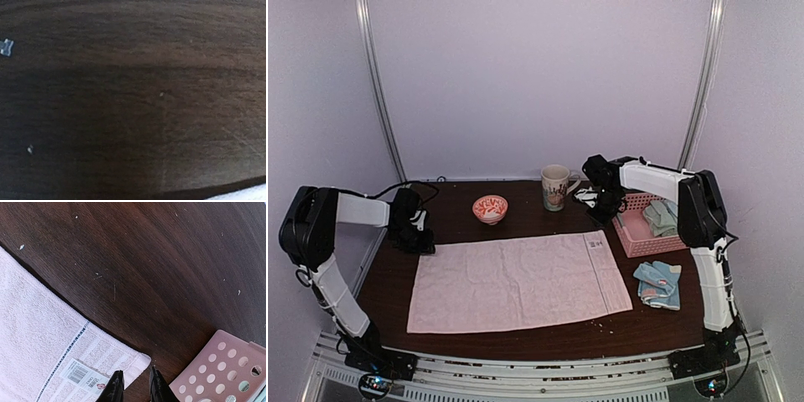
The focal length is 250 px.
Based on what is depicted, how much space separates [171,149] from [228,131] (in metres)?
0.026

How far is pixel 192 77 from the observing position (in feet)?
0.322

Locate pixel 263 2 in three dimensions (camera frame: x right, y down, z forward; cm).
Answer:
(6.3, -4.9, 10.5)

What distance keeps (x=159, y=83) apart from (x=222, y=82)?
0.027 meters

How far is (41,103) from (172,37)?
5.8 centimetres

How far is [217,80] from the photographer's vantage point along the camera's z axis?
3.89 inches

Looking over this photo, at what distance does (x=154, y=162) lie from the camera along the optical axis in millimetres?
94

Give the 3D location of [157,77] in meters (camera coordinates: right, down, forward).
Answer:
(0.009, -0.009, 0.097)

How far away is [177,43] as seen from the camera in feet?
0.324

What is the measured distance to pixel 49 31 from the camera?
0.313 feet

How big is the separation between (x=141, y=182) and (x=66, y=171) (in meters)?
0.029

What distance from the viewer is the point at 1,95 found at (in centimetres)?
9.1

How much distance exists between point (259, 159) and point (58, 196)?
0.086m

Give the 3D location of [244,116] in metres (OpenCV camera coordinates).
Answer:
(0.047, 0.006, 0.098)

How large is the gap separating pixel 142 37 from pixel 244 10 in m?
0.050

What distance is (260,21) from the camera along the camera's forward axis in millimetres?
104

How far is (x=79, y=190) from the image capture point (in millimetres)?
90

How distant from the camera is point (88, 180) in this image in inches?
3.58
